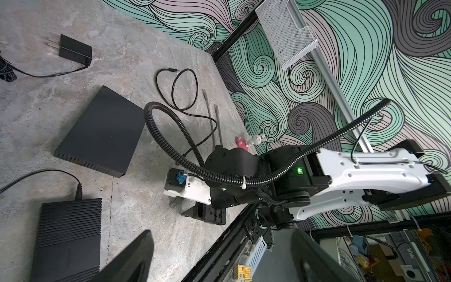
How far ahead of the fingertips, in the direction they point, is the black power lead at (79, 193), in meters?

0.13 meters

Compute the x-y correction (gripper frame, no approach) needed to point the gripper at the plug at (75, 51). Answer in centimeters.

29 centimeters left / 10 centimeters up

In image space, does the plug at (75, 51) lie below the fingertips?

no

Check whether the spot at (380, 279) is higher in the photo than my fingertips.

no

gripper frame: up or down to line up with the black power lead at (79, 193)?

down

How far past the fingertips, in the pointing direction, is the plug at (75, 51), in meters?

0.31 meters

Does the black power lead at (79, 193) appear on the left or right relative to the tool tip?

left

